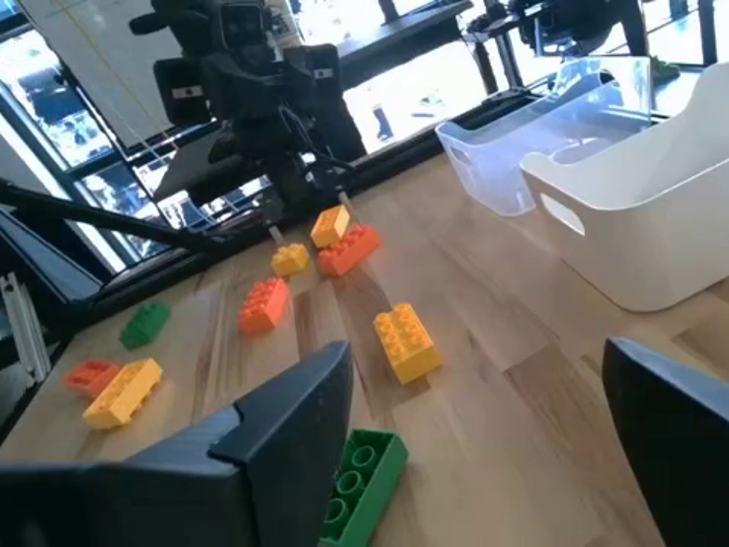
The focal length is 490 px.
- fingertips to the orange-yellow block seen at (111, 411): left by 29.0 cm / down by 20.2 cm / forward by 25.5 cm
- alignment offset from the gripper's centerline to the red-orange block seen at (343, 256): left by 11.0 cm / down by 11.0 cm
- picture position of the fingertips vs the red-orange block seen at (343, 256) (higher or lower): lower
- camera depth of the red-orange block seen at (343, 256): 52.4 cm
